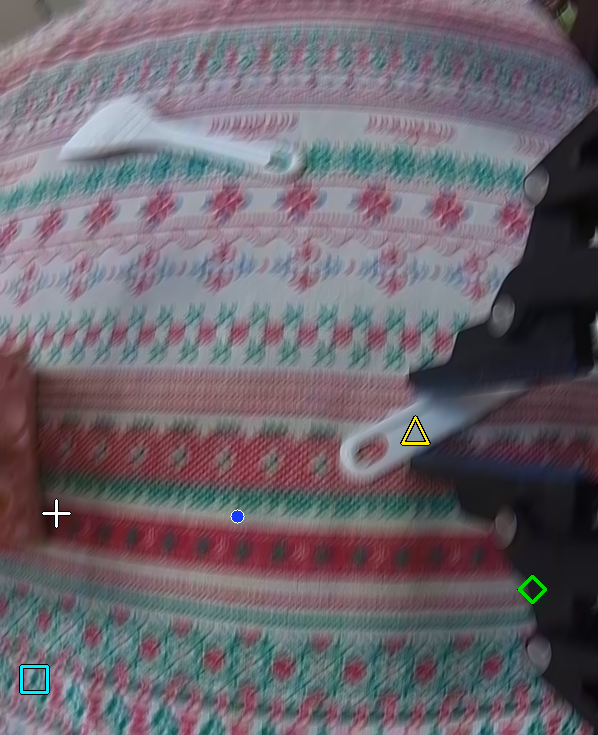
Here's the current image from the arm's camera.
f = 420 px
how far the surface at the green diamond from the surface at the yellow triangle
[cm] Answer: 6.6cm
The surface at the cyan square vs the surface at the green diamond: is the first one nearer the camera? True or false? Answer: false
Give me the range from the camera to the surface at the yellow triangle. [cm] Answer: 12.4cm
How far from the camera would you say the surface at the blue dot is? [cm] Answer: 12.1cm
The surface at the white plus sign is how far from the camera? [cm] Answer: 12.5cm
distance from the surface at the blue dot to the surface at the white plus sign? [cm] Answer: 6.8cm
